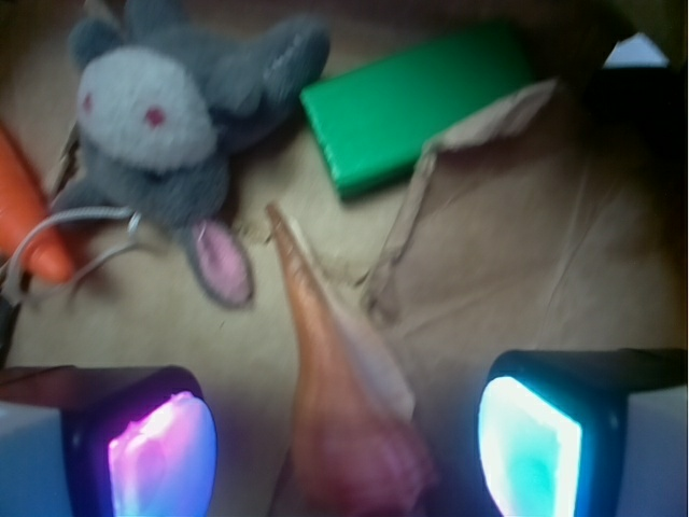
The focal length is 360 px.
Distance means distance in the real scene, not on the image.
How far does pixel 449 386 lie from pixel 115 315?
99 millimetres

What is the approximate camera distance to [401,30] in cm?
10.7

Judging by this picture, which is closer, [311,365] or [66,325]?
[311,365]

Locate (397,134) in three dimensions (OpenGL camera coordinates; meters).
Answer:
(0.018, 0.033, -0.090)

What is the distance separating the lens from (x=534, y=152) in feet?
0.31

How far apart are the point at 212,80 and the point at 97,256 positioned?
6.7 cm

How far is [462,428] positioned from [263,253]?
0.07 meters

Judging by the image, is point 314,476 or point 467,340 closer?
point 314,476

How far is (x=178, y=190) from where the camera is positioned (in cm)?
8.1

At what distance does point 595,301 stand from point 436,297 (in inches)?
1.64

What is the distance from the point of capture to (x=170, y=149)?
0.240 feet

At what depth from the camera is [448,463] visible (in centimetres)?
9.2

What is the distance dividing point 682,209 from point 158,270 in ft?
0.47

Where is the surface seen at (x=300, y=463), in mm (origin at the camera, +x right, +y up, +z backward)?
(-5, -41, -71)

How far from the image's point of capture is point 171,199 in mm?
82

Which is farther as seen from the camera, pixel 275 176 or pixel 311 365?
pixel 275 176

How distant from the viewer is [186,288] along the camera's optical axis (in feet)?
0.34

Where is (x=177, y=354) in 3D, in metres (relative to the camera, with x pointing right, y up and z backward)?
(-0.043, -0.026, -0.101)

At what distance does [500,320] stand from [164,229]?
0.10 metres

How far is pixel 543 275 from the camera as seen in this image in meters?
0.10

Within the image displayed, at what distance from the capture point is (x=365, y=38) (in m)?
0.11
